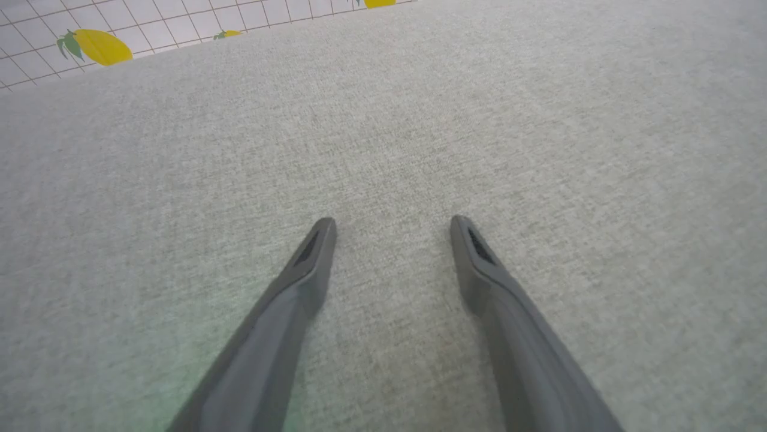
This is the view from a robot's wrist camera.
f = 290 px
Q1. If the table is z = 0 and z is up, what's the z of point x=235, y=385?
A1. 2.1 centimeters

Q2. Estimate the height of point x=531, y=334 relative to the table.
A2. 1.8 centimeters

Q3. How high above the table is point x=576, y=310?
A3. 0.0 centimeters

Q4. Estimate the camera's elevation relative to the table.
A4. 8.6 centimeters

